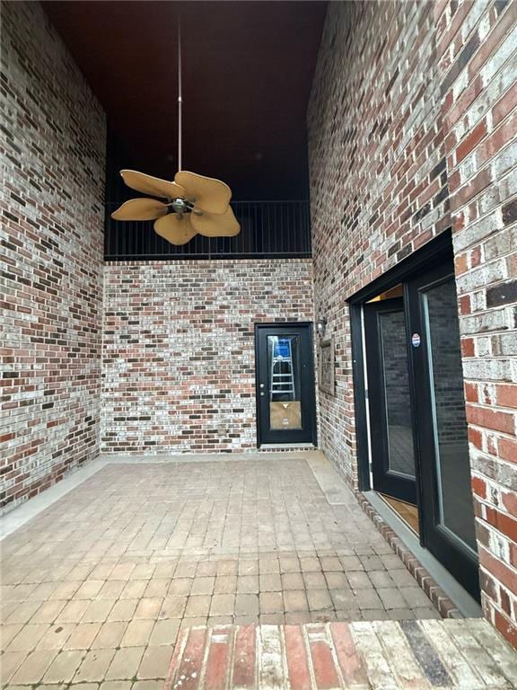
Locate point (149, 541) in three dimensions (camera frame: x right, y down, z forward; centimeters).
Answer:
(-82, 148, 235)

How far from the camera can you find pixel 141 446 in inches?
179

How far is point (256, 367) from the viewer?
474cm

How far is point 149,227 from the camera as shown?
5.46 meters

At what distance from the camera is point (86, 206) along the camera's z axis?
432 cm

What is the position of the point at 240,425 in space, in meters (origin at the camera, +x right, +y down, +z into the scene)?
(-0.26, 1.20, 4.64)

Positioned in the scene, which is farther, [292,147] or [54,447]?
[292,147]

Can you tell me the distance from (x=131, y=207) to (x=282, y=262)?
258 centimetres

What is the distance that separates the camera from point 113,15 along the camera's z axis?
358cm

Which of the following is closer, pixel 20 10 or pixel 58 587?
pixel 58 587

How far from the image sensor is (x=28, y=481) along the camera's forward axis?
10.3ft

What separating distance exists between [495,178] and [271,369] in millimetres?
3993

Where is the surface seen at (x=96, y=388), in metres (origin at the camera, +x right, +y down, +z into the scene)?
(-2.32, 0.62, 4.47)

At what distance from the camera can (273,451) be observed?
14.9 ft

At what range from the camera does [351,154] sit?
2.91 meters

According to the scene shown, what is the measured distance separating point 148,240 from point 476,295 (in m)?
5.15

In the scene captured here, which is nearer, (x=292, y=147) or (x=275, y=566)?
(x=275, y=566)

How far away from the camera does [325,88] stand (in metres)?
3.76

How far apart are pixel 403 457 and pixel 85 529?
8.97ft

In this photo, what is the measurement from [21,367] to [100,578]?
85.6 inches

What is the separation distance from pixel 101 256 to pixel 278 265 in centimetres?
269

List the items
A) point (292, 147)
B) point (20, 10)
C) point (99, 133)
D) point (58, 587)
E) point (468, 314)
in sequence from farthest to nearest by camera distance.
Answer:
point (292, 147)
point (99, 133)
point (20, 10)
point (58, 587)
point (468, 314)

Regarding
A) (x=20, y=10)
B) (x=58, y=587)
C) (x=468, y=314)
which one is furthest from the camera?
(x=20, y=10)
